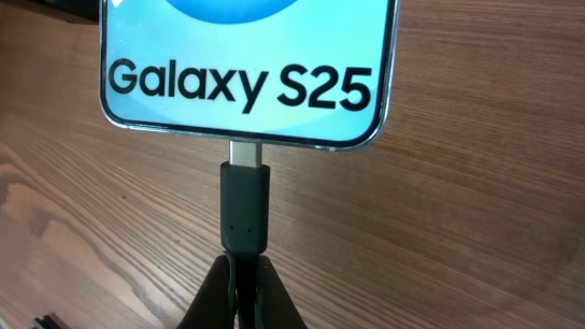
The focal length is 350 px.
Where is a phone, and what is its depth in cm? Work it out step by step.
Location: (248, 33)
Endpoints: (102, 47), (394, 51)
Apparent size = sqrt((394 - 102)^2 + (51 - 47)^2) = 292 px
Real size: about 7.0 cm
Depth = focal length * real size / apparent size = 350 * 7.0 / 292 = 8.4 cm
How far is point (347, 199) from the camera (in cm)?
31.8
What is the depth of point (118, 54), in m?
0.089
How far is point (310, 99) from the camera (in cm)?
7.4
